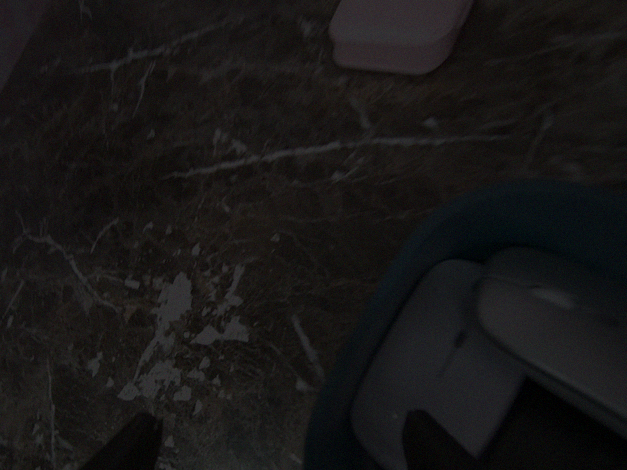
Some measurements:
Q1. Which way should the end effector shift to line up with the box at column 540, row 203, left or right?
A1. In the photo, the box at column 540, row 203 is found to the right of the gripper.

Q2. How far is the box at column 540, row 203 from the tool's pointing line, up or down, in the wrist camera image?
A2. In the gripper's own frame, the box at column 540, row 203's up/down displacement from the approach line is 55 millimetres up.

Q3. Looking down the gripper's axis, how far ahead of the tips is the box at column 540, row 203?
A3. In the pointing direction, the distance still to close between the jaws and the box at column 540, row 203 is 55 millimetres.

